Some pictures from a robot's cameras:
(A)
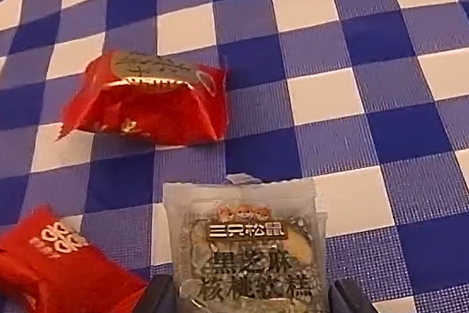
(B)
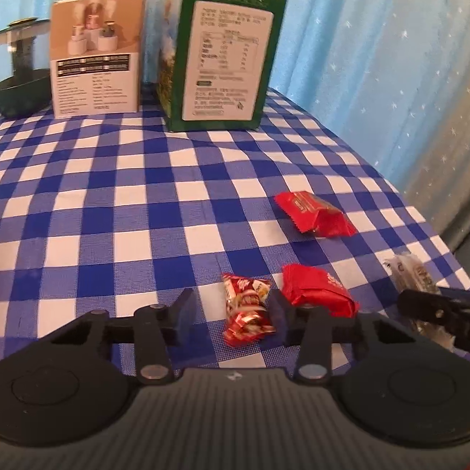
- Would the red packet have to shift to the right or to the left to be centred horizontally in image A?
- right
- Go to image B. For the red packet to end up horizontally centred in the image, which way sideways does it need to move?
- left
